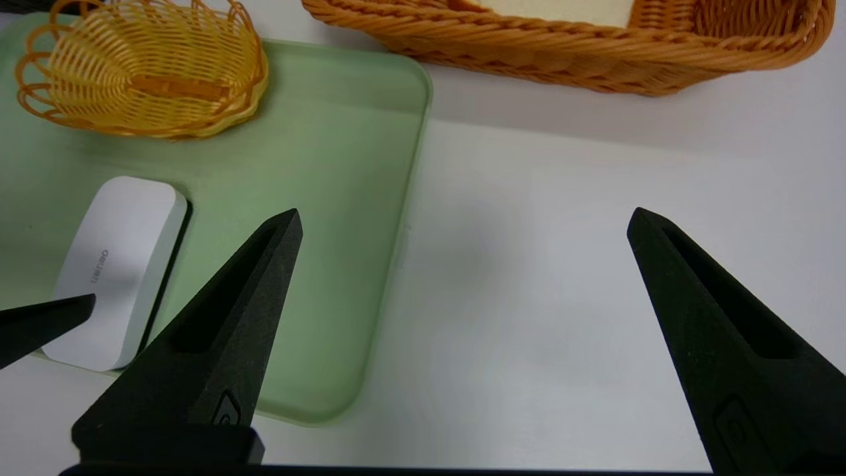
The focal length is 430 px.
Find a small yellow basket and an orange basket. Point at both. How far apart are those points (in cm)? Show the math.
Small yellow basket: at (165, 86), depth ~ 33.1 cm
Orange basket: at (562, 45), depth ~ 23.4 cm
Difference across the image ~ 27.8 cm
Depth difference = 33.1 - 23.4 = 9.7 cm
Distance = sqrt(difference across the image**2 + depth difference**2) = sqrt(27.8**2 + 9.7**2) = 29.4 cm
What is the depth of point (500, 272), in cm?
28.9
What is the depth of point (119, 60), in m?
0.333
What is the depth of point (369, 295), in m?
0.293
